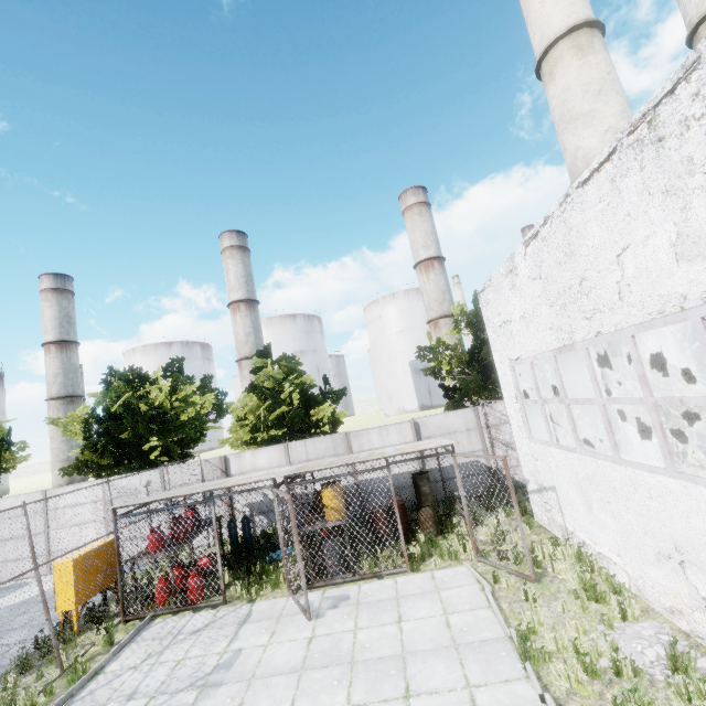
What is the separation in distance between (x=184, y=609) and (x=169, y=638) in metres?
1.18

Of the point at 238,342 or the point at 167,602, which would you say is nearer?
the point at 167,602

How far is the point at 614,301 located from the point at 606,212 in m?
1.50

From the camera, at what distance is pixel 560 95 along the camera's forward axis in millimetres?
15211

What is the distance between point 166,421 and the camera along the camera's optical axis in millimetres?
19984

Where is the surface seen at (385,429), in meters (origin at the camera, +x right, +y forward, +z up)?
(1.44, 15.66, -3.40)

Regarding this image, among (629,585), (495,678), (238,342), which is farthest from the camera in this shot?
(238,342)

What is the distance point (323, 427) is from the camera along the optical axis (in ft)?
57.2

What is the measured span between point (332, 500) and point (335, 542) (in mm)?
1275

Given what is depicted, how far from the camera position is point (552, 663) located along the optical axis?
5879 mm

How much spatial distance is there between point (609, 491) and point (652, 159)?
6177 mm

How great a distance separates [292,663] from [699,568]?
24.1 ft

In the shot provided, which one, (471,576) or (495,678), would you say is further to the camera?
(471,576)

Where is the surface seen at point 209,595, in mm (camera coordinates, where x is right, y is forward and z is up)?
(-4403, 10797, -7406)

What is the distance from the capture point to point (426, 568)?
32.4ft

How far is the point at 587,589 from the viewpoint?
7.29 meters

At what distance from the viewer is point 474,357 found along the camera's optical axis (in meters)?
18.1

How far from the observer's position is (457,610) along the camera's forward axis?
7.74 meters

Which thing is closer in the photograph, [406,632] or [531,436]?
[406,632]

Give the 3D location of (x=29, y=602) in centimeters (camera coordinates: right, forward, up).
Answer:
(-1203, 1312, -928)

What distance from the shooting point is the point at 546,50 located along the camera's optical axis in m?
15.5

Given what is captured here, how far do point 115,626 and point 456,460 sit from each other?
10.8m

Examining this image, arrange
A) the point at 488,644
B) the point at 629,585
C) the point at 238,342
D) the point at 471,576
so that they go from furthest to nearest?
the point at 238,342 > the point at 471,576 > the point at 629,585 > the point at 488,644
